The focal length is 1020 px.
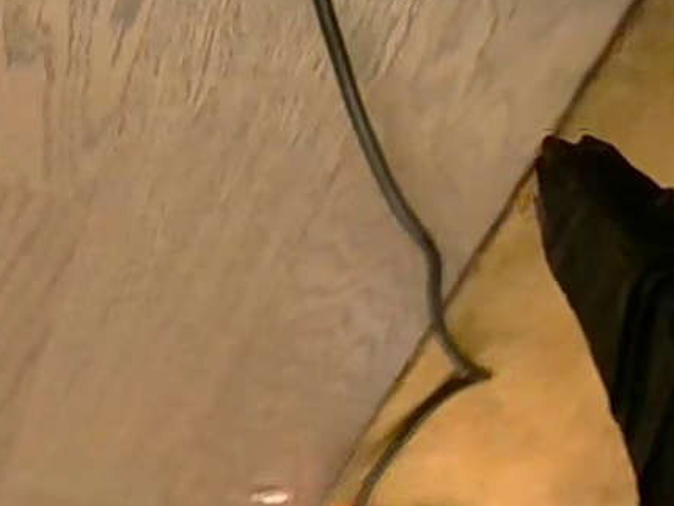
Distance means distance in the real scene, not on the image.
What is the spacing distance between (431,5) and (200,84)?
4.73 inches

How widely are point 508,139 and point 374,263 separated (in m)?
0.11

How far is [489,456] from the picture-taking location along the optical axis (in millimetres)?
809

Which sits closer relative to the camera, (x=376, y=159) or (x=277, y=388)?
(x=376, y=159)

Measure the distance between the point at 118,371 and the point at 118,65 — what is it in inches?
9.80

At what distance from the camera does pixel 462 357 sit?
2.273 ft

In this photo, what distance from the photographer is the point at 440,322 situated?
65.8 centimetres

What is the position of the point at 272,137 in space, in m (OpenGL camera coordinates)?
(-0.036, 0.063, -0.561)

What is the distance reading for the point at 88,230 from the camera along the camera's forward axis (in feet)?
1.92

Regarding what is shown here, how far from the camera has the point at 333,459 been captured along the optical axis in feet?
2.59

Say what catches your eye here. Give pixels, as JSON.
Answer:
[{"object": "cable", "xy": [332, 27]}]

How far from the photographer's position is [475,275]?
662 mm

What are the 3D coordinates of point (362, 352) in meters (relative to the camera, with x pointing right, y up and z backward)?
(0.013, -0.066, -0.705)

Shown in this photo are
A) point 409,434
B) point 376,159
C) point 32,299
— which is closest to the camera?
point 376,159

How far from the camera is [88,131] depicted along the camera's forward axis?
535 mm

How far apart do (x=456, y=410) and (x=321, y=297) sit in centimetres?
16.0

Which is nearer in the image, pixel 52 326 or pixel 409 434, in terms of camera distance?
pixel 52 326

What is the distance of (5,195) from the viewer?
1.828 feet
